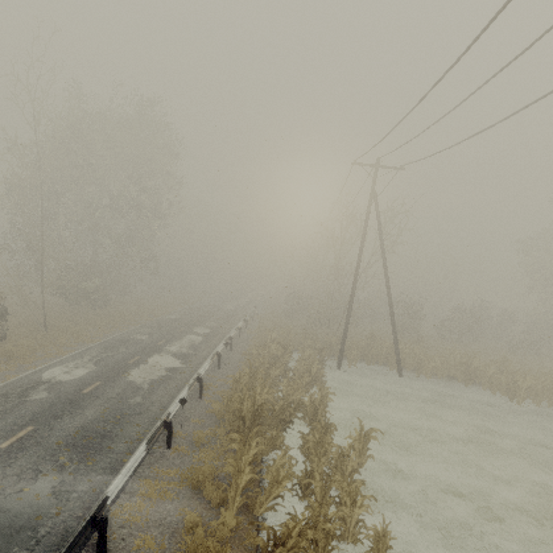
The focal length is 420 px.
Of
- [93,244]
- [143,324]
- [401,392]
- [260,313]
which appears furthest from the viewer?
[260,313]

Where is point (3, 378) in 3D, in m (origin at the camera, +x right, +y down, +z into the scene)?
(-12.07, 4.47, 17.12)

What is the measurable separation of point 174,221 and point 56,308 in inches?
1149

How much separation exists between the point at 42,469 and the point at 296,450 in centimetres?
840

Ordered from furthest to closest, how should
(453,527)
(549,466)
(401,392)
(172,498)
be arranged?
(401,392) > (549,466) > (453,527) > (172,498)

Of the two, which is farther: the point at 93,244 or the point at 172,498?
the point at 93,244

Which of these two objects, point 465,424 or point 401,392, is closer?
point 465,424

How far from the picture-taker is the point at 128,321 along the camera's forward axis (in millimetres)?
34866

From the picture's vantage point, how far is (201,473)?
10.3 m

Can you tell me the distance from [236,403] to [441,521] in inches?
261

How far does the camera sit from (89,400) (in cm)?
1492

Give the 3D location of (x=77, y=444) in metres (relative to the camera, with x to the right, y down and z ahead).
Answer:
(-5.90, 4.95, 11.43)

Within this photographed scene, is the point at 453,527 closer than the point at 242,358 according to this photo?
Yes

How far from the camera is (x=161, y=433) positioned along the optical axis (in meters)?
13.3

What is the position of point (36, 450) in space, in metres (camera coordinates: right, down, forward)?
(-6.74, 4.87, 10.69)

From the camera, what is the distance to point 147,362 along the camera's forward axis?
69.8ft

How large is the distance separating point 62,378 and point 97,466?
8.26 meters

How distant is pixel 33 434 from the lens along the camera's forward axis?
38.0ft

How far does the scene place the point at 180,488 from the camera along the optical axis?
33.5 ft

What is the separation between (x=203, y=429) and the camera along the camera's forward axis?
46.5ft

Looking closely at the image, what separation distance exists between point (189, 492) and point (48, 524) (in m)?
3.41

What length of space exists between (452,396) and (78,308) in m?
31.2
